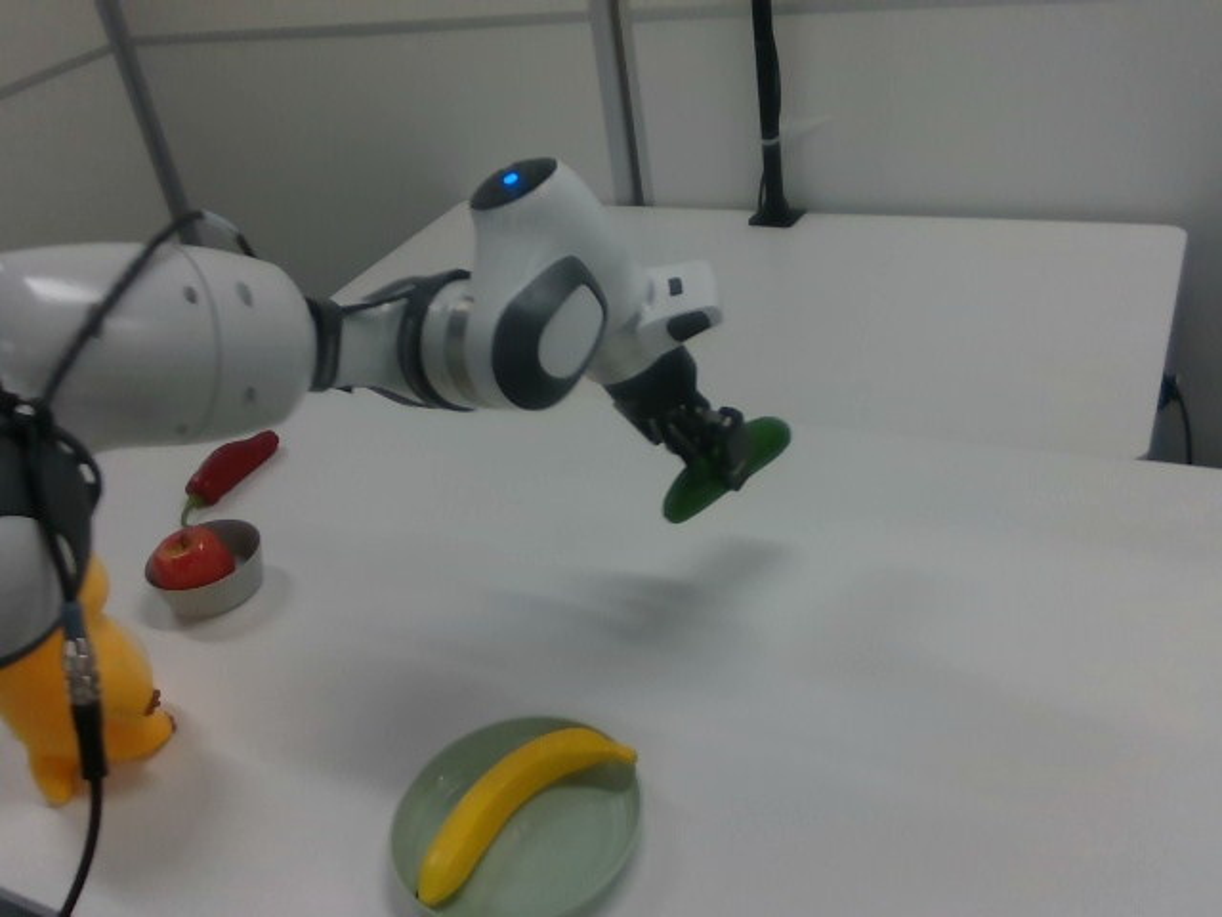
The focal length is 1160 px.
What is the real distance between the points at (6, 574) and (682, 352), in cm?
55.7
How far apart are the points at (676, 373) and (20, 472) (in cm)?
52.8
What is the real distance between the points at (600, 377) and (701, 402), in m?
0.096
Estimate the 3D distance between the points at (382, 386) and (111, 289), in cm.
29.7
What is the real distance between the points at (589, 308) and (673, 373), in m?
0.133
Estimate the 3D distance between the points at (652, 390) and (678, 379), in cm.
2.5
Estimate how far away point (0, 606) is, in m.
0.494
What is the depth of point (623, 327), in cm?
87.0
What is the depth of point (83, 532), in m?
0.527
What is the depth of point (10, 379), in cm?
54.1
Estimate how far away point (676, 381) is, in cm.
92.8
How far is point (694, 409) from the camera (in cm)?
94.9
